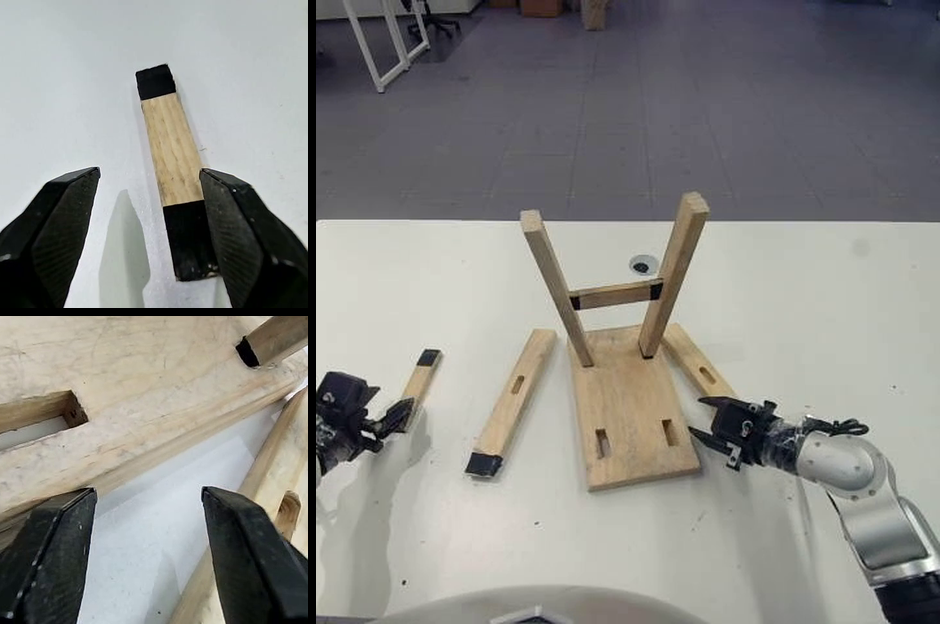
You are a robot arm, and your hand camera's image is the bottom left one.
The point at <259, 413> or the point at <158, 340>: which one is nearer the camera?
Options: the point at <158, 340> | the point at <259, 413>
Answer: the point at <158, 340>
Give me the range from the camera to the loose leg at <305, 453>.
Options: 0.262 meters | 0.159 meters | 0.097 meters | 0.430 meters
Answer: 0.159 meters
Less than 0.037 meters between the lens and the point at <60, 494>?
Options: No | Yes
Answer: No
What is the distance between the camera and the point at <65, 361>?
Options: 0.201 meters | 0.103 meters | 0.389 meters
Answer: 0.103 meters
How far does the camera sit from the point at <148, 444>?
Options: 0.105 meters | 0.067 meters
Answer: 0.105 meters
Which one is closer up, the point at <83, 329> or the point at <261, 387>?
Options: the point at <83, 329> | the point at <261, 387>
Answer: the point at <83, 329>
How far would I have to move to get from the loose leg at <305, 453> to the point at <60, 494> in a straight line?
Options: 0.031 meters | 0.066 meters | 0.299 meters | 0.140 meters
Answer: 0.140 meters
